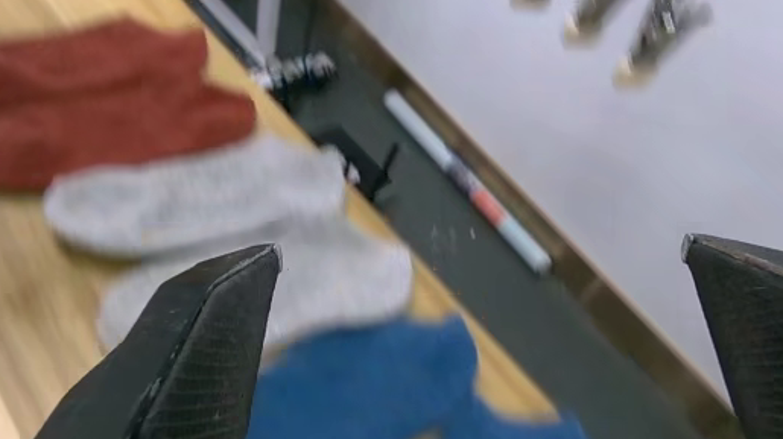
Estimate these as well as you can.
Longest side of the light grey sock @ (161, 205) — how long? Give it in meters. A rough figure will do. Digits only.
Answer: 0.20
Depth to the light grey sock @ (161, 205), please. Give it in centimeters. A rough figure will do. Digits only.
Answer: 40
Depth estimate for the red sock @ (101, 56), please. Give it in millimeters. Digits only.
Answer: 498
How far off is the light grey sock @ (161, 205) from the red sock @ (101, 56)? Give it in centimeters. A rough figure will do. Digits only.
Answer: 19
